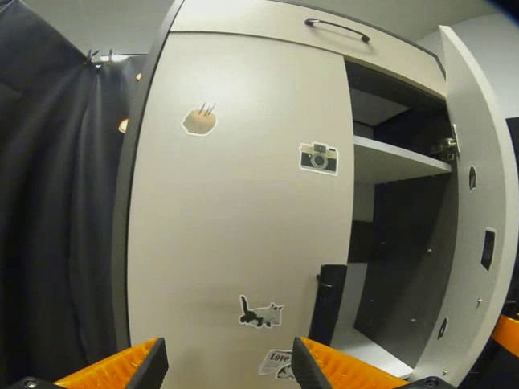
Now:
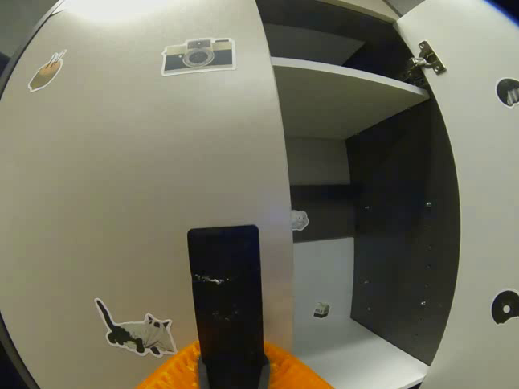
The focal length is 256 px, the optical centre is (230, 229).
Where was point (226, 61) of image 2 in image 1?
[333, 168]
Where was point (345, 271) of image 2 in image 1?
[357, 289]
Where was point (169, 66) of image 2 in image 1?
[303, 162]
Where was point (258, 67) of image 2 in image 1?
[350, 172]
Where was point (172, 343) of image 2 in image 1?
[279, 319]
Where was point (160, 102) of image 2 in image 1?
[298, 189]
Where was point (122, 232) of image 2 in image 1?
[269, 261]
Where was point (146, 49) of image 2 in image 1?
[287, 136]
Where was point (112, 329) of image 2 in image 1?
[246, 313]
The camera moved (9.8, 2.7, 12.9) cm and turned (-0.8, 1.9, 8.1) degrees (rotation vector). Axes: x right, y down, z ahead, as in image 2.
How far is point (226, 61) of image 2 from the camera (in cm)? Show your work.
Same point in image 1: (333, 168)
Lens distortion: too large to triangulate
Depth by eye: about 13.7 cm
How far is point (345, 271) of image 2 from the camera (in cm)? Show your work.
Same point in image 1: (357, 289)
Lens distortion: too large to triangulate
Depth by eye: about 47.3 cm
